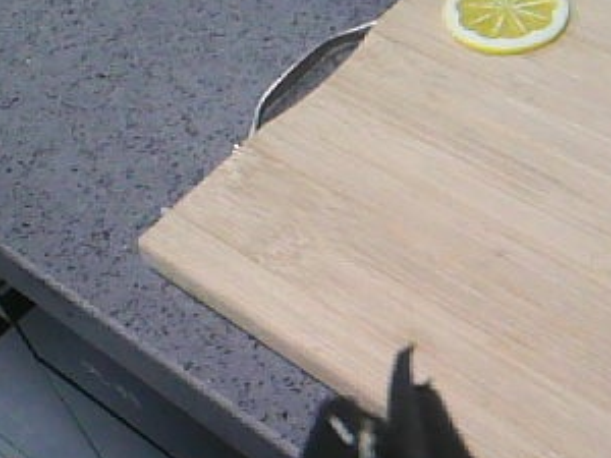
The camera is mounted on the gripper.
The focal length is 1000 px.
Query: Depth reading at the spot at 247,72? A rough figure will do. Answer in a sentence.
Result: The camera is separated from the spot at 247,72 by 19 inches.
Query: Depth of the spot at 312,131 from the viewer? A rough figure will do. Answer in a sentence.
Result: From the look of it, the spot at 312,131 is 17 inches from the camera.
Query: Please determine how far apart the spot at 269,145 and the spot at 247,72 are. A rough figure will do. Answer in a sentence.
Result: Going straight from the spot at 269,145 to the spot at 247,72 covers 3 inches.
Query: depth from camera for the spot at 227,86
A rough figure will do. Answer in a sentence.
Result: Measured from the camera, the spot at 227,86 is 19 inches away.
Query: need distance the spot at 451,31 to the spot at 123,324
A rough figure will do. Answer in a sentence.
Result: Measured point to point, the spot at 451,31 and the spot at 123,324 are 8 inches apart.
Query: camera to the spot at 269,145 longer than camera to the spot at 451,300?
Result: Yes.
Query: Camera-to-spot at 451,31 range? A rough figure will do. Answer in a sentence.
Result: The spot at 451,31 lies at roughly 18 inches from the camera.
